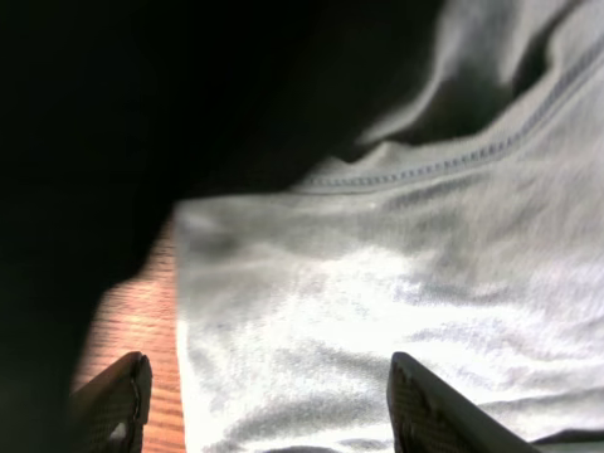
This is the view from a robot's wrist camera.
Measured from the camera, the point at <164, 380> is 0.133 m away.
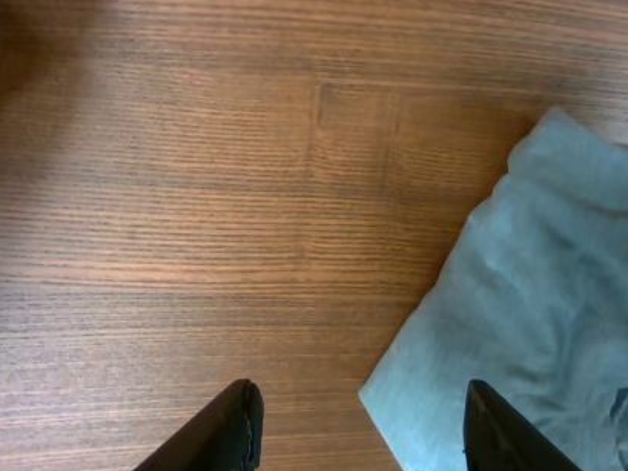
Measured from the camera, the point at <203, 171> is 0.226 m away.
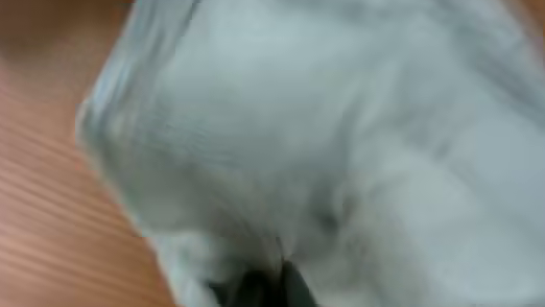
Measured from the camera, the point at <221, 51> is 0.231 m away.
